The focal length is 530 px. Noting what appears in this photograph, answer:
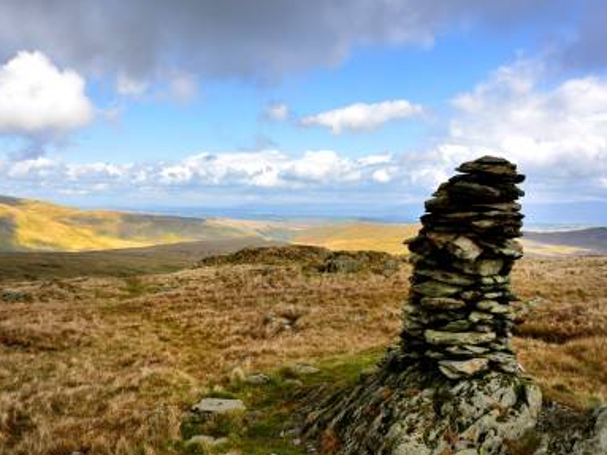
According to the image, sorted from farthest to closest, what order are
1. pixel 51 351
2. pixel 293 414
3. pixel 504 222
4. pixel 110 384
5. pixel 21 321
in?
pixel 21 321 > pixel 51 351 > pixel 110 384 > pixel 293 414 > pixel 504 222

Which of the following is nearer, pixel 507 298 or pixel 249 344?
pixel 507 298

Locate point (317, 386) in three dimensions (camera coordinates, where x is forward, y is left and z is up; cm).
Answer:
(2021, -52, -611)

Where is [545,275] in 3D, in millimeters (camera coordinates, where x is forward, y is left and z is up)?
(61342, -26786, -5453)

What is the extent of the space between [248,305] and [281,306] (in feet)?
15.3

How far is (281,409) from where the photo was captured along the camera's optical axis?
1889cm

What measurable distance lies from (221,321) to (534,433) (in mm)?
26496

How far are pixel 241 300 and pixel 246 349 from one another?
1821cm

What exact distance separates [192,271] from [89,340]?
47.1 m

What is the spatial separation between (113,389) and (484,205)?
53.5 feet

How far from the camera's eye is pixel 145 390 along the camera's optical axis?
847 inches

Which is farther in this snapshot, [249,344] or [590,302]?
[590,302]

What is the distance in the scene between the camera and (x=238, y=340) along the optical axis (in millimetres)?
31920

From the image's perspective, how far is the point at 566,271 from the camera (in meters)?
66.3

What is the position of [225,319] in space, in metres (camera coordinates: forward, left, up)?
(37.64, 5.64, -6.67)

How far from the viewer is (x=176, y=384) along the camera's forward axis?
22420 mm

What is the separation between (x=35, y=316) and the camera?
123ft

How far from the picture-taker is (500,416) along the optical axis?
44.8 ft

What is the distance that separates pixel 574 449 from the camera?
12.7 m

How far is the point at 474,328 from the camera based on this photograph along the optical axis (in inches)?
599

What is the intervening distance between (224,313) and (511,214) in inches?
1130

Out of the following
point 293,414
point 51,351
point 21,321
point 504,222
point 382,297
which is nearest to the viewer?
point 504,222

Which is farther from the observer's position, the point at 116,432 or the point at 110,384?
the point at 110,384
